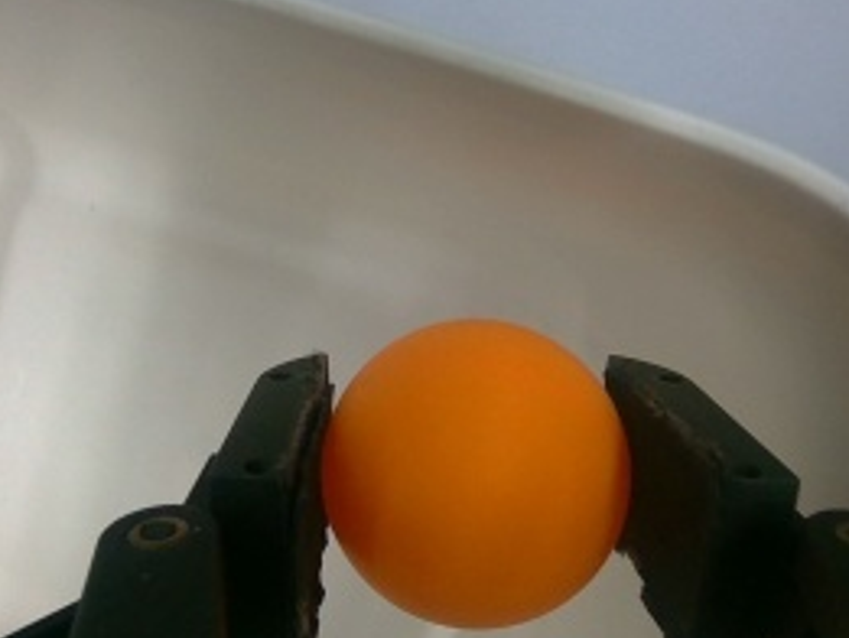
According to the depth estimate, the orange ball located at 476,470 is 0.079 m from the camera.
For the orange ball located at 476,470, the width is 0.038 m.
